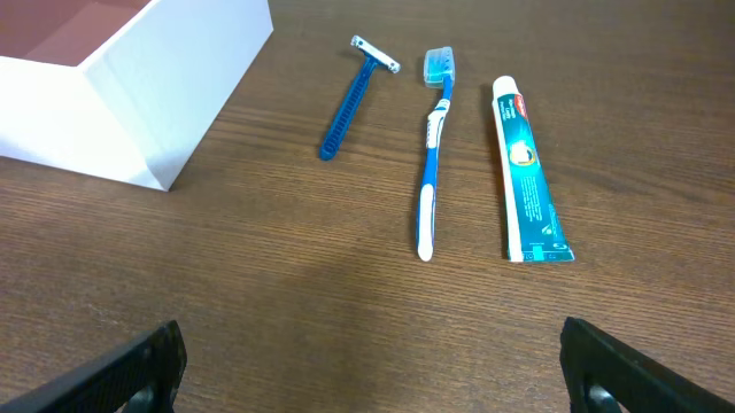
Operator: What's the range from the camera to the toothbrush at (433, 149)?
Robot: 0.248 meters.
Operator: Gripper needs to face the blue razor at (349, 98). What's the shift across and up/down?
Robot: 0.012 meters left and 0.028 meters up.
Operator: Is the toothpaste tube at (525, 166) within a radius of 0.1 meters around the gripper fingertips? Yes or no?
Robot: No.
Operator: what's the in-plane offset to the toothbrush at (433, 149) from the tool tip's line
Robot: 0.045 meters right and 0.002 meters up.
